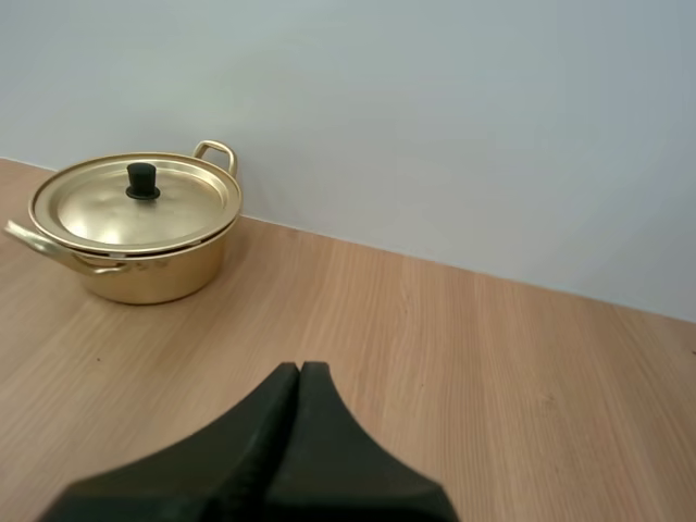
### How far does the camera sit from the surface at (410, 61)?
373 mm

### How far is the surface at (332, 420) located from the surface at (288, 107)?
389 mm

### How far away from the viewer does the surface at (479, 112) sit?
389 mm

### How much distance separates the camera from the surface at (621, 139)?
381 mm

### Which is the more faraway one, the surface at (332, 420) or the surface at (595, 499)?
the surface at (595, 499)

### Could you estimate how far the surface at (613, 223) is from the camera?
430 mm

### From this vantage point, how far off is the surface at (288, 107)?
419 mm

